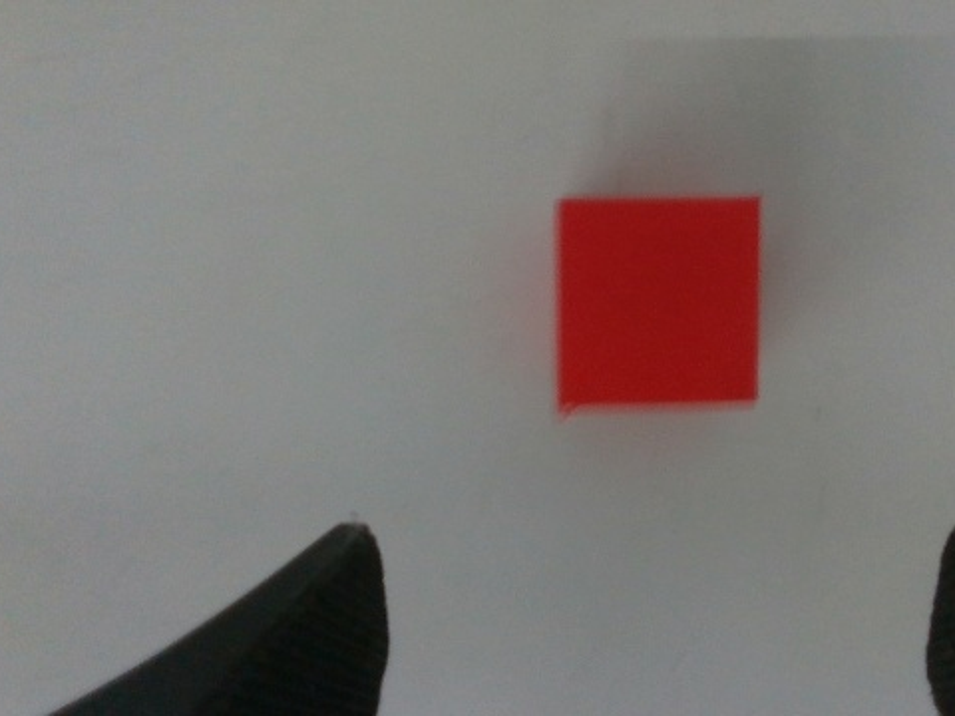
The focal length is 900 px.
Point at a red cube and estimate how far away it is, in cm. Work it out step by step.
Location: (659, 255)
Endpoints: (658, 199), (658, 404)
Apparent span = 404 - 199 = 205 px
Physical span ≈ 4.9 cm
Depth = focal length × physical span / apparent span = 900 × 4.9 / 205 = 21.5 cm
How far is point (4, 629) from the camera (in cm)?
26.6
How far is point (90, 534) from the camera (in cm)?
26.4
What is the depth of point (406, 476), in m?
0.267
